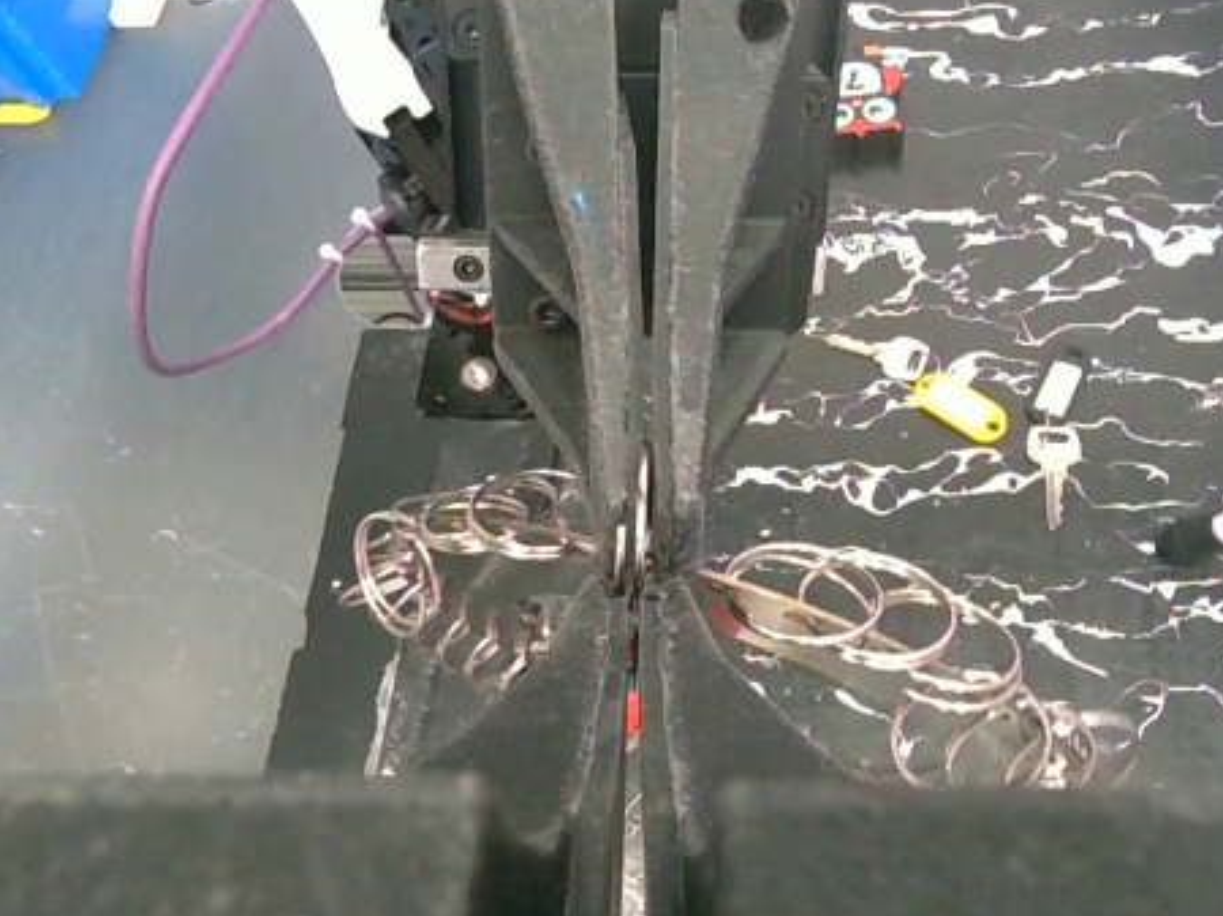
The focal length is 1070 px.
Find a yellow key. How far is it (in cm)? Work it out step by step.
Position in the image: (947, 395)
Edges: (922, 381), (1005, 433)
Size in pixels = √((1005 - 922)² + (433 - 381)²) = 98 px
Actual size ≈ 4.8 cm
Distance from the camera = focal length × actual size / size in pixels = 1070 × 4.8 / 98 = 52.4 cm
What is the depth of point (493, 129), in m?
0.182
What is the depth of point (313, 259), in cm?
64.8
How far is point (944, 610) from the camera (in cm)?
49.5
